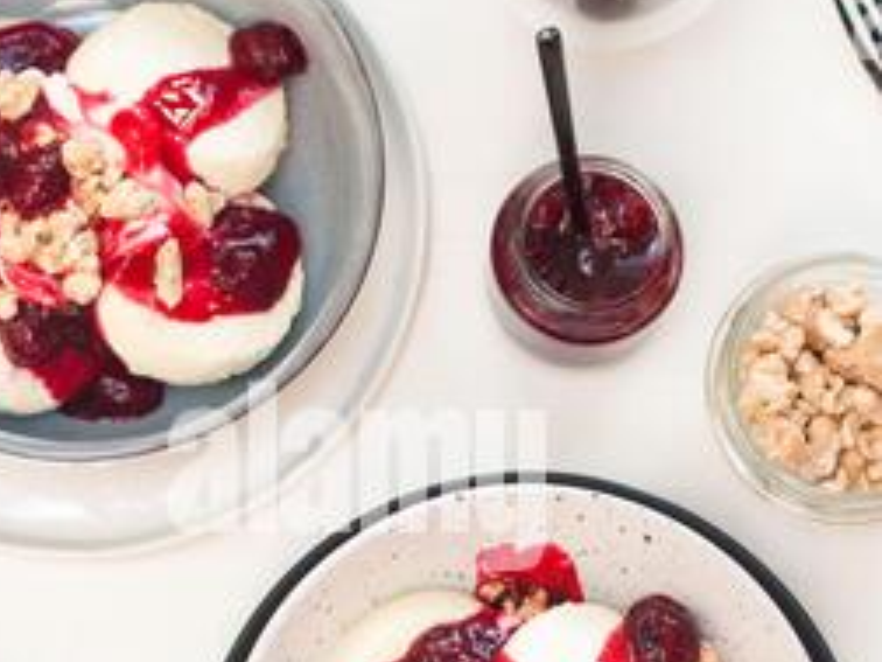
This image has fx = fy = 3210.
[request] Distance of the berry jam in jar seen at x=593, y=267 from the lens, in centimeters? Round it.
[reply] around 91 centimeters
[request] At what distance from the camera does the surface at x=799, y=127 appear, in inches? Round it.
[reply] around 37 inches
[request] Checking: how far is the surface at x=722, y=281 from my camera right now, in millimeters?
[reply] around 929 millimeters
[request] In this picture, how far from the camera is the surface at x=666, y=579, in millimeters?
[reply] around 906 millimeters
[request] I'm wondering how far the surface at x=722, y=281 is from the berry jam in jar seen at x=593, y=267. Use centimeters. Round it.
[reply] around 4 centimeters
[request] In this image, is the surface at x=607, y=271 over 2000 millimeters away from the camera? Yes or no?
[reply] no
